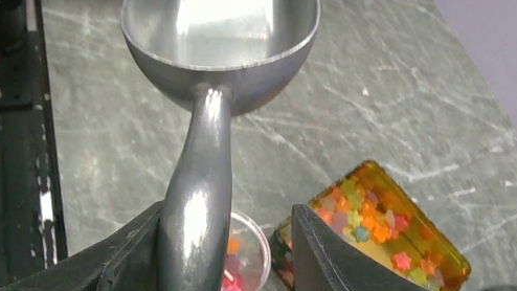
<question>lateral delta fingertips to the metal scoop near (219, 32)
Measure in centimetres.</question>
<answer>left by 0.8 centimeters</answer>
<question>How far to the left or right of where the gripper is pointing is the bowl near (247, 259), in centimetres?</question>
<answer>right by 0.5 centimeters</answer>
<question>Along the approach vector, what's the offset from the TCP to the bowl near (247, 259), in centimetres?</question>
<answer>14.4 centimeters</answer>
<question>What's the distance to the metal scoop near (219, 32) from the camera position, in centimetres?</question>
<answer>20.8 centimeters</answer>
